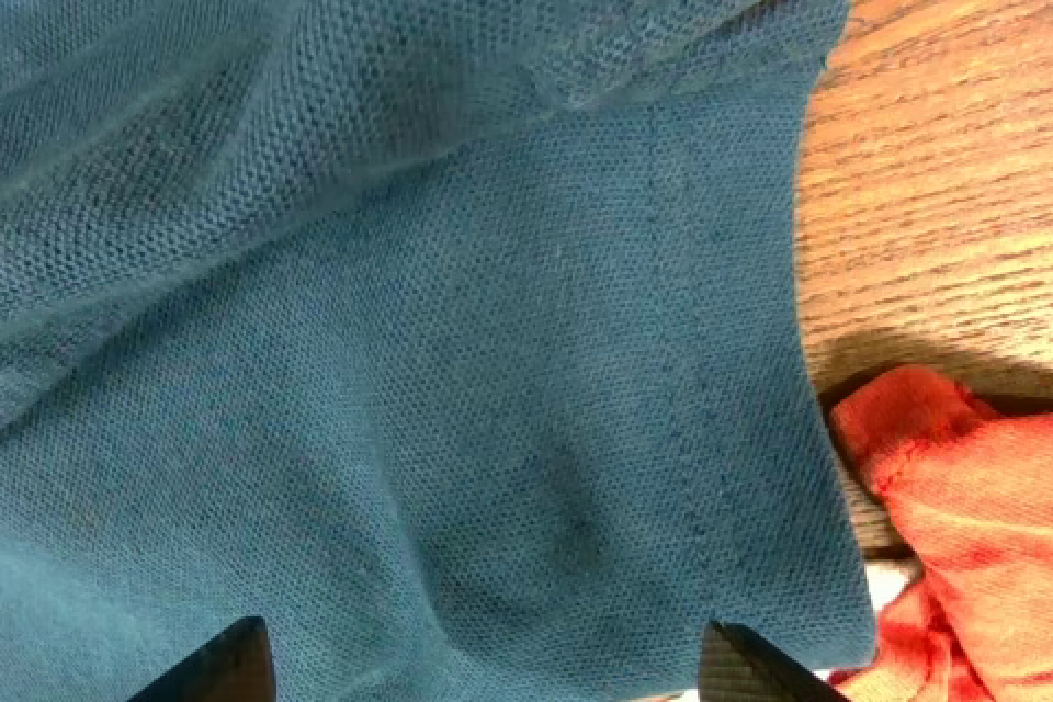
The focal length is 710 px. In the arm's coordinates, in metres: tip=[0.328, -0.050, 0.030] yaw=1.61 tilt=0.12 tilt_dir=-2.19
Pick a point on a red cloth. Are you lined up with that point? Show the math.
Red cloth: pixel (1038, 678)
Going straight down, the gripper lands at: (516, 548)
Offset right in the image ≈ 0.086 m
Offset up in the image ≈ -0.018 m
Image right, in the arm's axes = (cos(yaw), sin(yaw)) = (cos(1.61), sin(1.61)) = (-0.039, 0.999)
Image up, in the arm's axes = (-sin(yaw), cos(yaw)) = (-0.999, -0.039)
Move = offset right × image right + offset up × image up = 0.086 × (-0.039, 0.999) + (-0.018) × (-0.999, -0.039) = (0.015, 0.087) m
Target = tip + move = (0.328, -0.050) + (0.015, 0.087) = (0.343, 0.037) m
Distance to move = √(0.015² + 0.087²) = 0.088 m
Lined up (within 0.02 m)? 0.088 ≥ 0.02, so no
